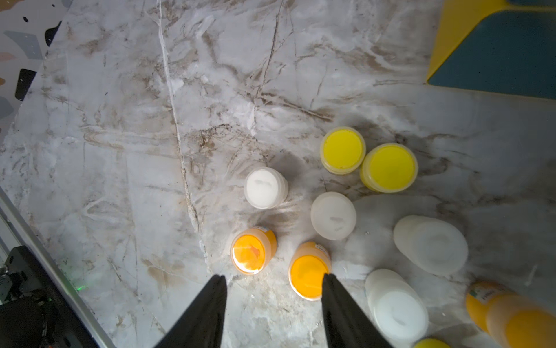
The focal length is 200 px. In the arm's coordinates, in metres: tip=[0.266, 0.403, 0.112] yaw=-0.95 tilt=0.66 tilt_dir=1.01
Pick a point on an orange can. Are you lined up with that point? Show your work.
Orange can: at (307, 271)
Going straight down, the gripper lands at: (297, 252)
Gap right in the picture ≈ 0.009 m
Gap up in the picture ≈ -0.011 m
Picture right, in the arm's axes = (cos(yaw), sin(yaw)) = (cos(-0.95), sin(-0.95)) = (0.582, -0.813)
Picture up, in the arm's axes = (-sin(yaw), cos(yaw)) = (0.813, 0.582)
Move = gap right × picture right + gap up × picture up = 0.009 × (0.582, -0.813) + (-0.011) × (0.813, 0.582) = (-0.004, -0.014) m
Target = tip + move = (0.266, 0.403) + (-0.004, -0.014) = (0.262, 0.389) m
Length of the move = √((-0.004)² + (-0.014)²) = 0.015 m
Lined up (within 0.02 m)? 0.015 < 0.02, so yes
